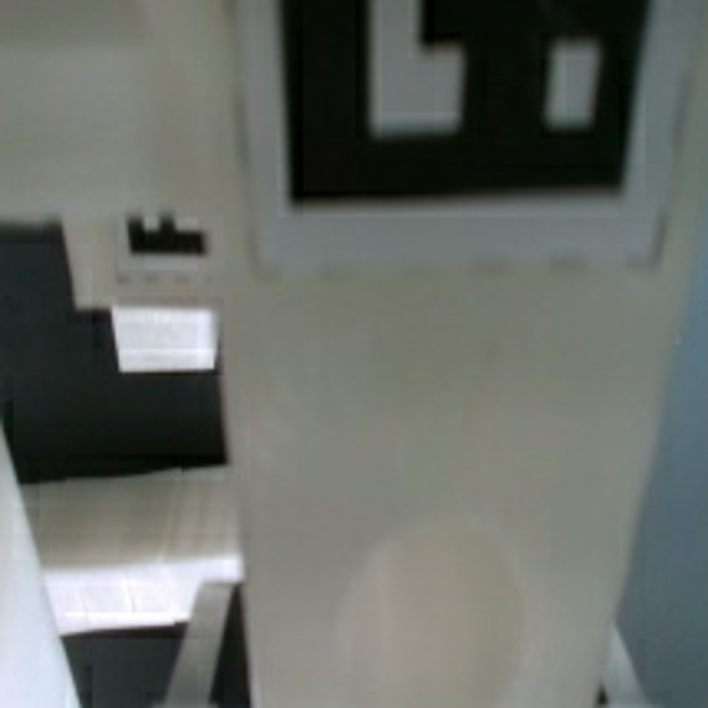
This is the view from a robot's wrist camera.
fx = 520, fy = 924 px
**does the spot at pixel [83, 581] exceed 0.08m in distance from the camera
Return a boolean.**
True

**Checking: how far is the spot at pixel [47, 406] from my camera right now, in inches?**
Around 8.5in.

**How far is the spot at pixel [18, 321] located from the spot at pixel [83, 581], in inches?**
It comes to 2.4in.

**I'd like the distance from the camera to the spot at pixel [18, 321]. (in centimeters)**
It's 20.1cm away.

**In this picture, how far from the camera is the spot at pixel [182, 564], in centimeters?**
Approximately 20.8cm.

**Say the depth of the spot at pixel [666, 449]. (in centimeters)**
I'd estimate 23.4cm.

